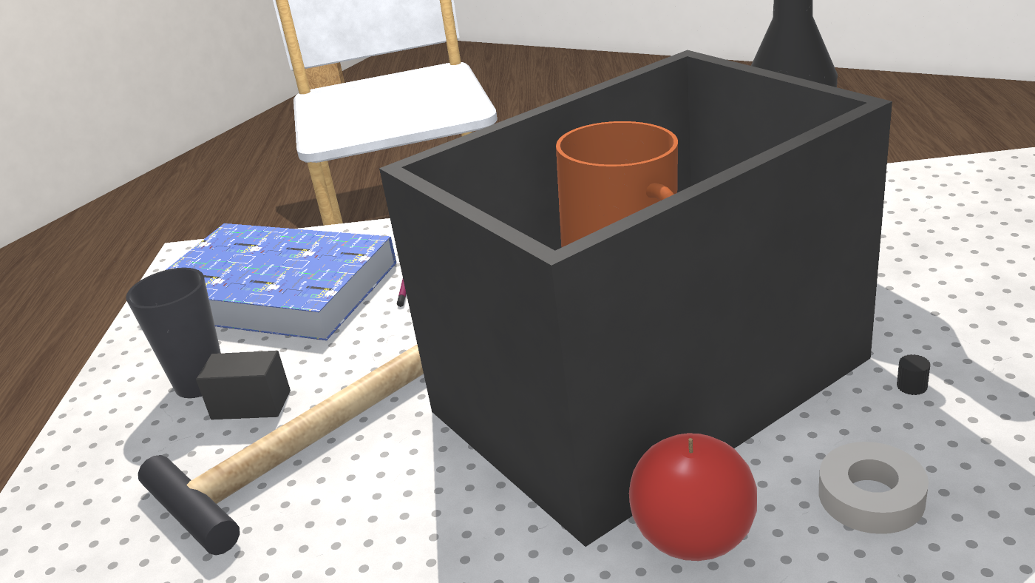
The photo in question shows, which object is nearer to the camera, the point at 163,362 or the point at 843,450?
the point at 843,450

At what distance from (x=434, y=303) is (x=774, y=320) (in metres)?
0.243

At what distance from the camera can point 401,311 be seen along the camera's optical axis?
3.050 ft

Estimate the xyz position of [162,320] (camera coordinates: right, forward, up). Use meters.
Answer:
(-0.295, 0.796, -0.024)

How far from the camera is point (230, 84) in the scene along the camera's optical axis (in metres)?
3.518

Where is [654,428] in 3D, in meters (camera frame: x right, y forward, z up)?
(0.092, 0.641, -0.092)

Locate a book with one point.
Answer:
(287, 277)

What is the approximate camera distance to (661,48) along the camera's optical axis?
3.652 meters

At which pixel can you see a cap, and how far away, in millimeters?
(913, 374), 725 millimeters

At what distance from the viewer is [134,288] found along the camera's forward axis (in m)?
0.822

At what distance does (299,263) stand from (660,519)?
51.8 cm

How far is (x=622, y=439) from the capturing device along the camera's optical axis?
0.624 metres

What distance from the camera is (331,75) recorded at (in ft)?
11.014

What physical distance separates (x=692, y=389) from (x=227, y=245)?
22.88 inches

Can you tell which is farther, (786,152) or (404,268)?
(404,268)

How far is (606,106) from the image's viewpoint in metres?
0.764

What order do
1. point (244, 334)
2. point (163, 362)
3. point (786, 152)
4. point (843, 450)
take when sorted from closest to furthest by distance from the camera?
point (786, 152)
point (843, 450)
point (163, 362)
point (244, 334)

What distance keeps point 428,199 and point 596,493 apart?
222 mm

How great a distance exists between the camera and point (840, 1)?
3.208 metres
